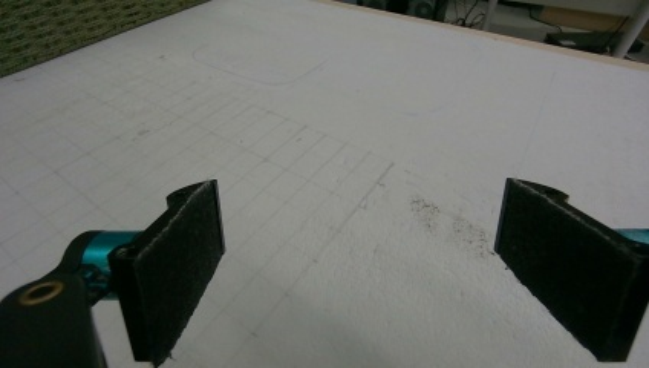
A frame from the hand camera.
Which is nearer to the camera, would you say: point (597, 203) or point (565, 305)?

Point (565, 305)

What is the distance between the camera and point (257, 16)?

~45.6 centimetres

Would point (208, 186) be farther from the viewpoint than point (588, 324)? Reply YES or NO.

YES

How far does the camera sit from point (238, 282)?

~17.3 centimetres

